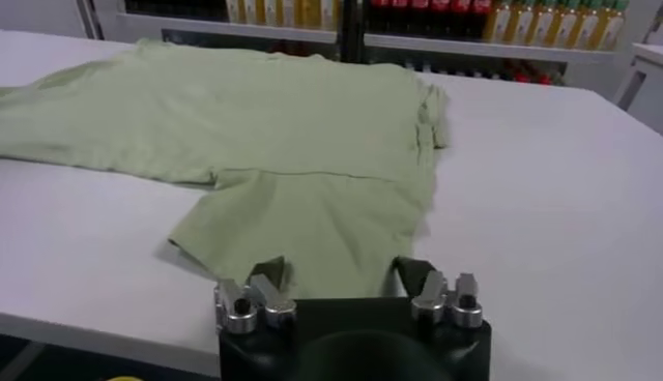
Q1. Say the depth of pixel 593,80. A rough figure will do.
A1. Approximately 127 cm.

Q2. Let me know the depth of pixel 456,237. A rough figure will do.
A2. 30 cm.

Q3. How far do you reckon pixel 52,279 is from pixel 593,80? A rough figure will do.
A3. The distance is about 164 cm.

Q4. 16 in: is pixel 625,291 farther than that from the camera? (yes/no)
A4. No

